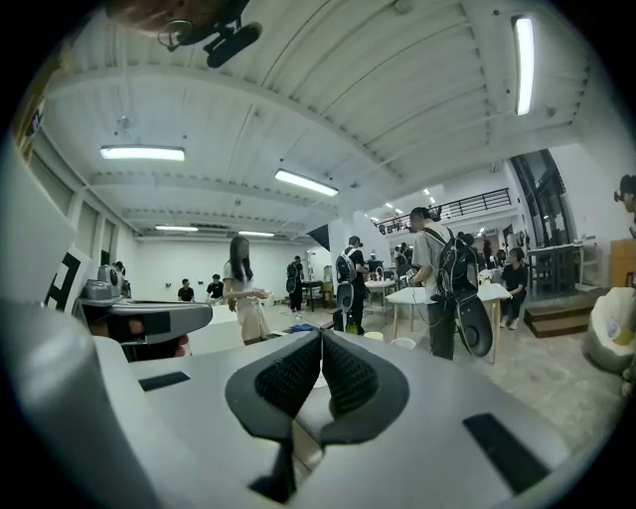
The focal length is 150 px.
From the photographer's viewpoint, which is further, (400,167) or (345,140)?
(400,167)

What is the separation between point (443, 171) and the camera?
227.5 cm

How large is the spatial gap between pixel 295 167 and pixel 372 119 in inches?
59.01

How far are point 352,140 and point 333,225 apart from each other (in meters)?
3.21

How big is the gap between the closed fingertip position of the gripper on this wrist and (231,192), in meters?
3.44

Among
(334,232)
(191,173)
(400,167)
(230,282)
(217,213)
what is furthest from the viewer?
(334,232)

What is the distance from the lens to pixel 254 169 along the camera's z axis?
93.32 inches

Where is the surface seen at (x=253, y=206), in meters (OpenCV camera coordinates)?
(-1.829, -1.356, 3.783)

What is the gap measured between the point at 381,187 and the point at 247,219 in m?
4.05

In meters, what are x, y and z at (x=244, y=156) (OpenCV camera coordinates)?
(-1.225, -1.601, 2.011)

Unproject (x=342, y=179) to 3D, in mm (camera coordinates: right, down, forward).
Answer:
(450, -1643, 3003)

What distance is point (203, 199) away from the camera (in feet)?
9.78

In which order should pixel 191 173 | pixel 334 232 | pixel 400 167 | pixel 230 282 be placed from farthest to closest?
pixel 334 232
pixel 400 167
pixel 191 173
pixel 230 282

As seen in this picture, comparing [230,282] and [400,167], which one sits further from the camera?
[400,167]

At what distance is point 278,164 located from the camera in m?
2.35

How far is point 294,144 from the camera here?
1.95m

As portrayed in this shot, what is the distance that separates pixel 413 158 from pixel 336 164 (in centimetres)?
149.7

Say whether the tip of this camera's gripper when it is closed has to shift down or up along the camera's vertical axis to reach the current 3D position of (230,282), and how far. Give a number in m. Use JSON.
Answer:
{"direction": "down", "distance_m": 0.204}

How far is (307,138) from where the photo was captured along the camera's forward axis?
1862mm

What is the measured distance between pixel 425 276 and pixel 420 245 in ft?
0.83

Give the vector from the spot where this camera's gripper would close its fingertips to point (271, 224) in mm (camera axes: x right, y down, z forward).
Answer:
(-1712, -1166, 4925)

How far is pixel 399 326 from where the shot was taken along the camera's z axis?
2520mm

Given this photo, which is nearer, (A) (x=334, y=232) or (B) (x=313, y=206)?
(B) (x=313, y=206)

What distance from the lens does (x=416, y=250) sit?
1.08m

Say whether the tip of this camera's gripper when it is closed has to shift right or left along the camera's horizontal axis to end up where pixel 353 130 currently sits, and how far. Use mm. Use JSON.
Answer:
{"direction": "right", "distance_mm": 462}

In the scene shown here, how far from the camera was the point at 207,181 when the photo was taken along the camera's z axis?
7.739ft

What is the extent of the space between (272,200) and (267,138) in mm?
1592
